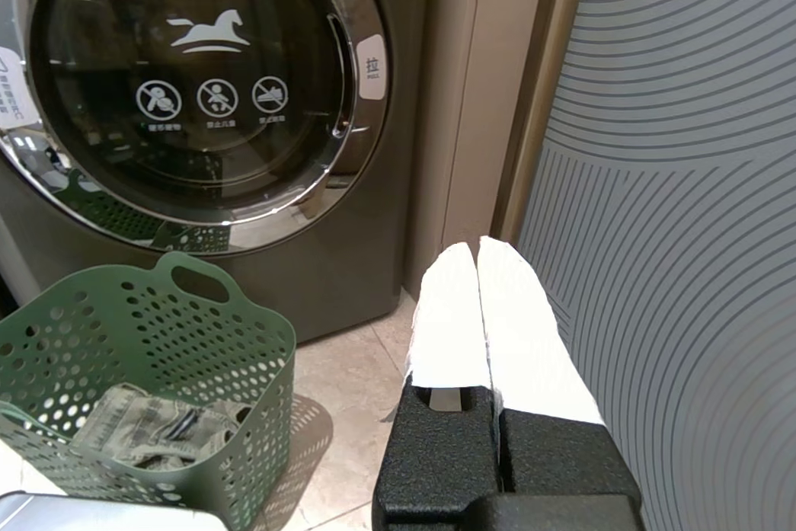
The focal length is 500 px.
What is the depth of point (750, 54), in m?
0.372
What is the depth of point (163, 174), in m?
0.735
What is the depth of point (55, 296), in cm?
73.8
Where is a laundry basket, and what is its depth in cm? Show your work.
Pixel: (113, 328)
Edges: (36, 298), (274, 482)
Span in pixels = sqrt((274 - 36)^2 + (482 - 298)^2) = 301 px
True span ≈ 45.0 cm
Depth = focal length * true span / span in pixels = 500 * 45.0 / 301 = 74.8 cm
